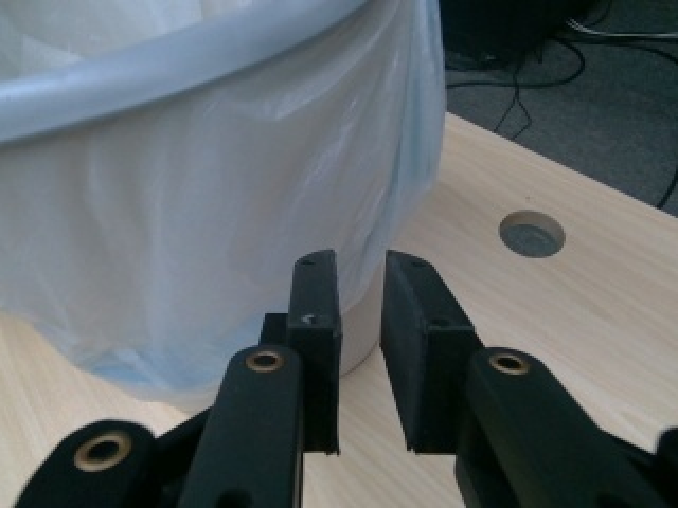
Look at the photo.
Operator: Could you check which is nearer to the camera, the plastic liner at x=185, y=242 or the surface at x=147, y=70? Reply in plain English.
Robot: Of the plastic liner at x=185, y=242 and the surface at x=147, y=70, nearest the camera position is the surface at x=147, y=70.
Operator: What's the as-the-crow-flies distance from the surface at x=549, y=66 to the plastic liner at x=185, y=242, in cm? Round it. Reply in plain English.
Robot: Taking depth into account, the surface at x=549, y=66 and the plastic liner at x=185, y=242 are 180 centimetres apart.
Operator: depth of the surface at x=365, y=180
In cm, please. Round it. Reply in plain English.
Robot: The surface at x=365, y=180 lies at roughly 16 centimetres from the camera.
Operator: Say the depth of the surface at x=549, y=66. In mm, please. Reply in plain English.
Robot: The distance between the lens and the surface at x=549, y=66 is 1639 millimetres.
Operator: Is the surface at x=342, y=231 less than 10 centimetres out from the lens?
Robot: No
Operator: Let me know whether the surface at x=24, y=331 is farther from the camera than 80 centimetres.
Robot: No
